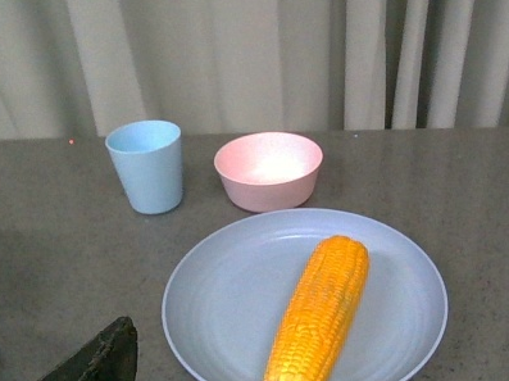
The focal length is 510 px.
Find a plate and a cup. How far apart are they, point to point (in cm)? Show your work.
Plate: pixel (228, 291), depth ≈ 43.5 cm
Cup: pixel (137, 166), depth ≈ 50.4 cm
Gap across the image ≈ 15.1 cm
Depth gap = 50.4 − 43.5 = 6.9 cm
Total distance = √(gap across the image² + depth gap²) = √(15.1² + 6.9²) = 16.6 cm
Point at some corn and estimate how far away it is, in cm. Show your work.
Location: (319, 316)
Edges: (286, 310), (346, 334)
Size in pixels = √((346 − 286)² + (334 − 310)²) = 65 px
Actual size ≈ 4.5 cm
Depth = focal length × actual size ÷ size in pixels = 510 × 4.5 ÷ 65 = 35.3 cm
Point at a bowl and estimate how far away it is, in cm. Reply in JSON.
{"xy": [268, 169], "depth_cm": 60.0}
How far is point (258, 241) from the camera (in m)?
0.480
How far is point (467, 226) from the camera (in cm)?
52.0
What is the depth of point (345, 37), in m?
0.647
